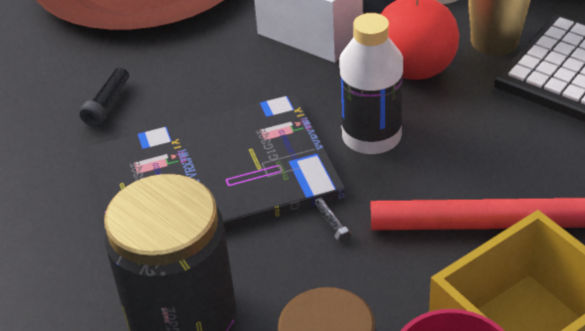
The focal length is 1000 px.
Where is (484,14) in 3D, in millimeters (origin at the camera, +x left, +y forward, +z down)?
(-189, 983, -149)

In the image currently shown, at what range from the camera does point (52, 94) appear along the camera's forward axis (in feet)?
3.323

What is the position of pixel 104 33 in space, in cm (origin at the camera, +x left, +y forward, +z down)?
(20.2, 108.6, -14.3)

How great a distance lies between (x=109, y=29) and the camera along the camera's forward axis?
109.0 cm

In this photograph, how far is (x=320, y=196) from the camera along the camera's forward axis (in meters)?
0.872

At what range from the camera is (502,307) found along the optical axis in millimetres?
781

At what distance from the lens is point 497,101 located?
96.5 centimetres

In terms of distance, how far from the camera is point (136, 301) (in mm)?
723

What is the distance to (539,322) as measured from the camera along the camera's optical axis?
2.521 feet

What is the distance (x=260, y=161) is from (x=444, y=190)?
6.57 inches

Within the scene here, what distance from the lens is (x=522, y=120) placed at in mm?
943

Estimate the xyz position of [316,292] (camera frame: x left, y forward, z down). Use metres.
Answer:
(-0.016, 0.637, 0.081)

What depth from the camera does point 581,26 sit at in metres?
1.018
